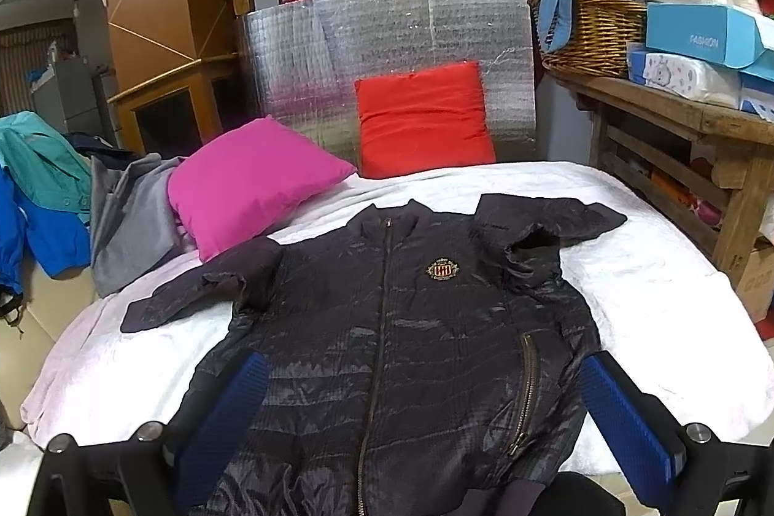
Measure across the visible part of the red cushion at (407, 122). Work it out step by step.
Real size: about 39.1 cm
Endpoints: (360, 129), (485, 111)
Size in the image = sqrt((485 - 360)^2 + (129 - 111)^2) = 126 px
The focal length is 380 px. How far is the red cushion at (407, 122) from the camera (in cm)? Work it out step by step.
Distance = focal length * real size / size in the image = 380 * 39.1 / 126 = 117.9 cm
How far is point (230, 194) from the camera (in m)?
0.745
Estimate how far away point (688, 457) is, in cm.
5.8
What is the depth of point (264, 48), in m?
1.109
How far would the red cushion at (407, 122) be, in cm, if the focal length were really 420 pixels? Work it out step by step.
Distance = focal length * real size / size in the image = 420 * 39.1 / 126 = 130.3 cm
